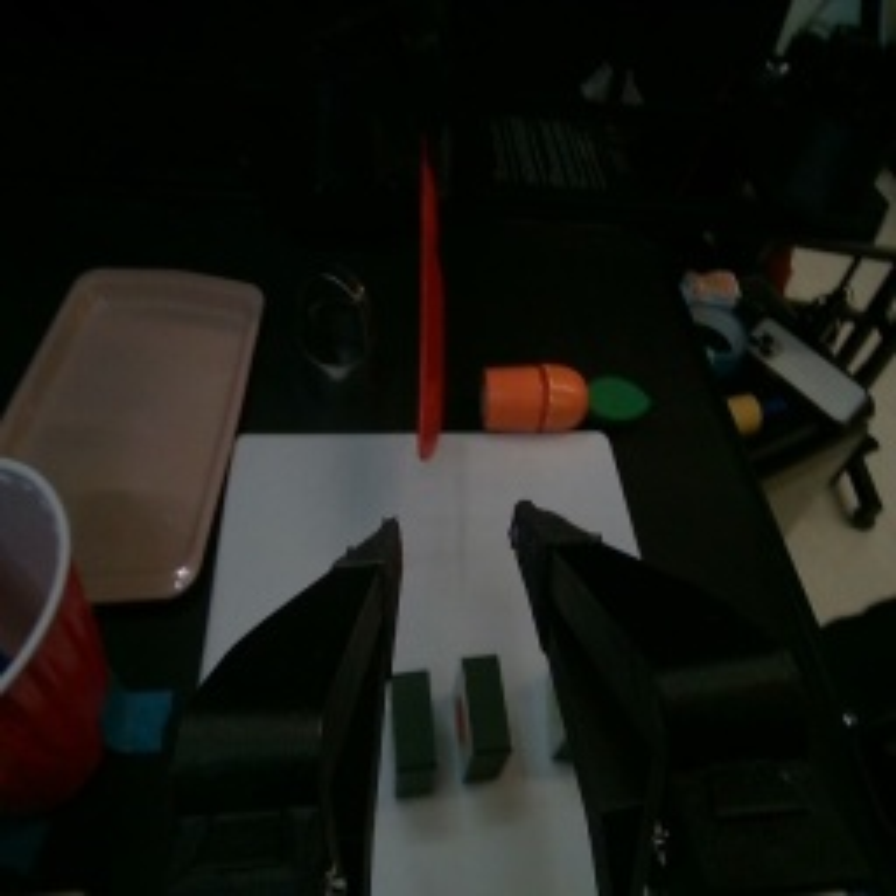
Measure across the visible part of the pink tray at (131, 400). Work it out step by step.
True size ≈ 14.2 cm
Edge pixels: (12, 405), (227, 455)
Size in the image = √((227 − 12)² + (455 − 405)²) = 221 px
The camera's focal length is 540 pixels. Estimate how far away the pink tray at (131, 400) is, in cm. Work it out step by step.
Depth = focal length × true size ÷ size in the image = 540 × 14.2 ÷ 221 = 34.7 cm
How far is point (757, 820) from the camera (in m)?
0.07
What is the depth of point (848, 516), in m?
1.37
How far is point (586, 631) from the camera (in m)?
0.10
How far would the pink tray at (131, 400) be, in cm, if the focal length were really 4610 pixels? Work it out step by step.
Depth = focal length × true size ÷ size in the image = 4610 × 14.2 ÷ 221 = 296.2 cm
